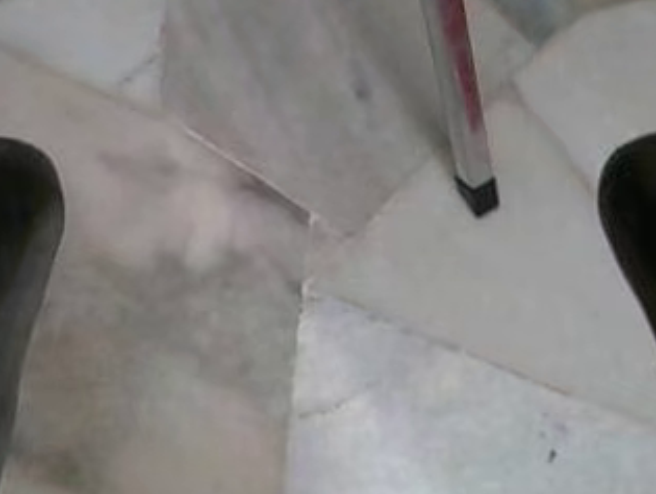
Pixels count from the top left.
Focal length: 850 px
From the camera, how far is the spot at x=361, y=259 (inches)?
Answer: 26 in from the camera.
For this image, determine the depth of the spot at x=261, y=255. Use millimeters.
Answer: Roughly 662 mm.
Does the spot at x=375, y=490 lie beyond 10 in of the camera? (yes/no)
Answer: yes
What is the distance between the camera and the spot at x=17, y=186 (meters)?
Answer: I'd estimate 0.09 m.
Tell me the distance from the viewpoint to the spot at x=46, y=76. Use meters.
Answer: I'd say 0.68 m.
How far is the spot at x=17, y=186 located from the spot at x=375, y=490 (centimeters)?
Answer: Close to 58 cm.
